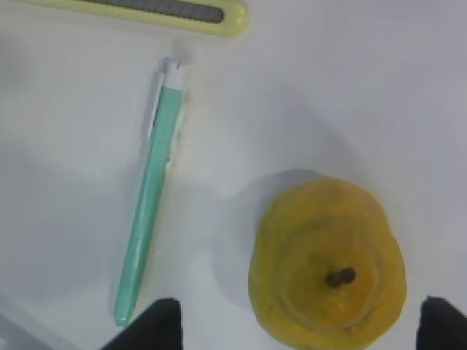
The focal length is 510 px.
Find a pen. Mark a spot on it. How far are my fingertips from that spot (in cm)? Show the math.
Where the fingertips would meet: at (300, 335), depth ~ 12.0 cm
Pen: at (172, 87), depth ~ 21.7 cm
Forward = object depth - fingertip depth = 21.7 - 12.0 = 9.7 cm
Right of the fingertips ~ -5.3 cm
Down from the fingertips ~ -8.1 cm
Distance = sqrt(forward**2 + right**2 + down**2) = sqrt(9.7**2 + (-5.3)**2 + (-8.1)**2) = 13.7 cm
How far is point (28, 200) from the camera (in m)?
0.237
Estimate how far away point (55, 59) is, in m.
0.224
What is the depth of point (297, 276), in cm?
17.2
